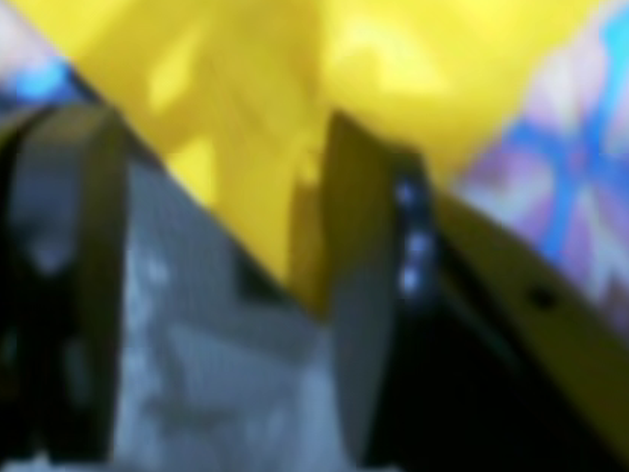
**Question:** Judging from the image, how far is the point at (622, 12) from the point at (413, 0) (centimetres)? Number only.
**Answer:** 4.0

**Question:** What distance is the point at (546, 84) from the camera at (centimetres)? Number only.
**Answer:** 14.4

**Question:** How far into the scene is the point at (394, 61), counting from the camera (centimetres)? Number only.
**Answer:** 13.1

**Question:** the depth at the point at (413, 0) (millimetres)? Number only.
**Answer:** 131

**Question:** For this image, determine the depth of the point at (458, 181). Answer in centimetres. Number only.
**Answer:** 14.2

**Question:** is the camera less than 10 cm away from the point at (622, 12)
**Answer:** no

